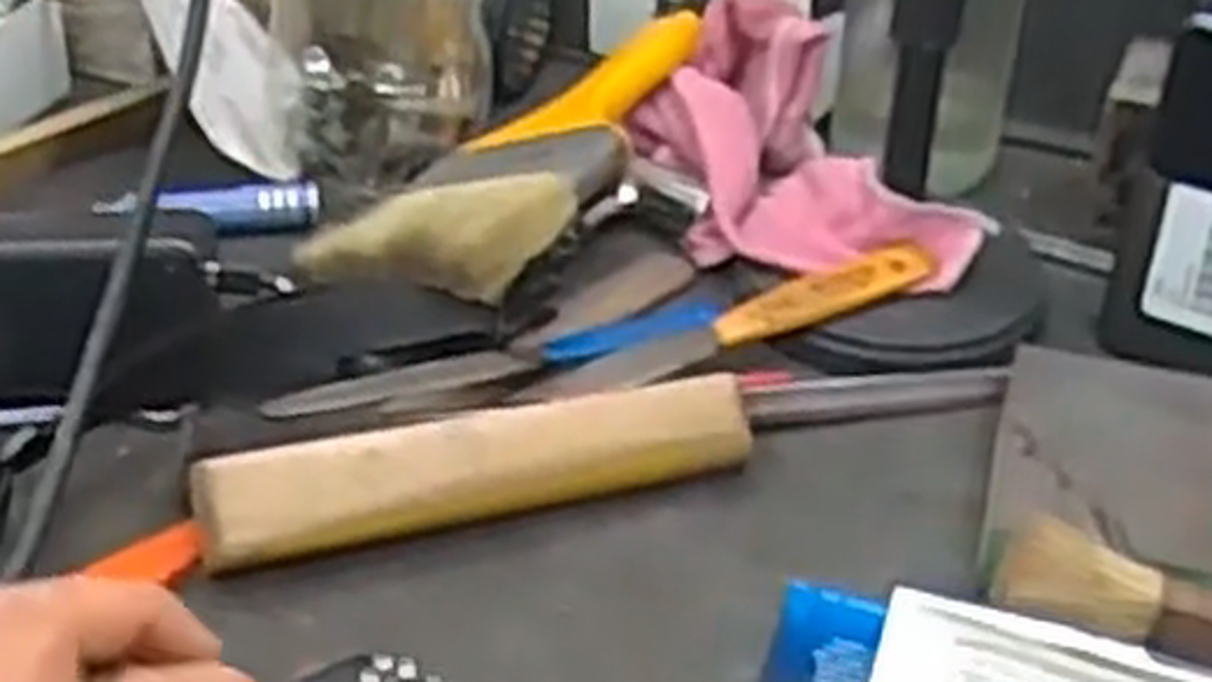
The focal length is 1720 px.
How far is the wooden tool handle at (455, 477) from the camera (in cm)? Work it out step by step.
Edges: (86, 567), (752, 434)
Actual size ~ 21.2 cm
Size in the image = sqrt((752 - 86)**2 + (567 - 434)**2) = 679 px
Depth = focal length * actual size / size in the image = 1720 * 21.2 / 679 = 53.7 cm
